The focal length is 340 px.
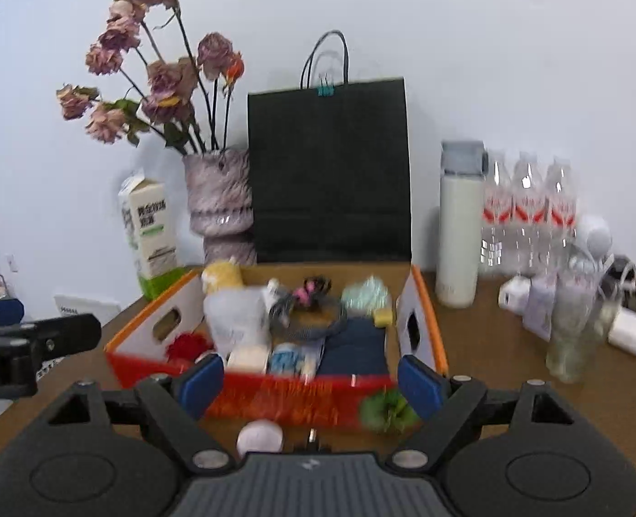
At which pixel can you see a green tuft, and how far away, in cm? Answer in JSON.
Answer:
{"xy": [387, 409], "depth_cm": 25.0}

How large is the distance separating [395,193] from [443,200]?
0.070 m

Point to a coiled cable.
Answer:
(310, 310)

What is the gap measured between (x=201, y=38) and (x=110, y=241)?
588 millimetres

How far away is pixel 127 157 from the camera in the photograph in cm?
70.6

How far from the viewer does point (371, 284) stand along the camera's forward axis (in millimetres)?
418

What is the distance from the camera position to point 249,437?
262 mm

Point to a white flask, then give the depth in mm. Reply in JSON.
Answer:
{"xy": [459, 234], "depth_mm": 431}

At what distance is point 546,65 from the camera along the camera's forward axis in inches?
16.27

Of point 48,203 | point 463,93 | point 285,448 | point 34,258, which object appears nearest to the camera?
point 285,448

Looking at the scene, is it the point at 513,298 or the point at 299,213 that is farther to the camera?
the point at 299,213

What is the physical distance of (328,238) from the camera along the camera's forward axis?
52.5cm

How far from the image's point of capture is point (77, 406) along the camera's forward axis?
68 mm

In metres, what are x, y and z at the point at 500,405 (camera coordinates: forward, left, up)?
(0.079, -0.052, -0.040)

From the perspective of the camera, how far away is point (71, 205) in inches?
32.23

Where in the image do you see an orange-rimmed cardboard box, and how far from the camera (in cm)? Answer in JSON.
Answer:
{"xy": [424, 315], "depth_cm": 32.8}

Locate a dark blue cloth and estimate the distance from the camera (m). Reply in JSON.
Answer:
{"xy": [352, 346], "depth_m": 0.339}

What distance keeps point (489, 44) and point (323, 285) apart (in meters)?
0.488

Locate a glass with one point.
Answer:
[575,338]

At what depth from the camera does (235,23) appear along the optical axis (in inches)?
20.80

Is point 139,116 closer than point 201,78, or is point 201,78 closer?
point 201,78

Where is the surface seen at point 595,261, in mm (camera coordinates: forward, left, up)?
(453, -493, 5)

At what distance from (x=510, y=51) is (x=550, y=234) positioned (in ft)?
1.051
